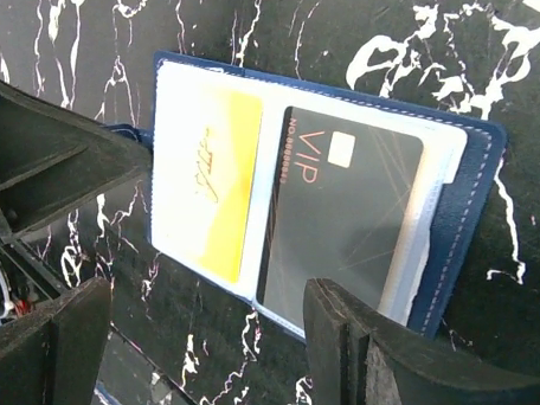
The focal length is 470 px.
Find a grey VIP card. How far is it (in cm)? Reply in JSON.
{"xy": [345, 178], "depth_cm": 16.9}
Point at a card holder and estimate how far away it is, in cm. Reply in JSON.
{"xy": [456, 213], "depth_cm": 14.8}
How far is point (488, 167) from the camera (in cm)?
13.9
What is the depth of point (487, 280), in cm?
14.8
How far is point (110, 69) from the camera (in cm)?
25.6
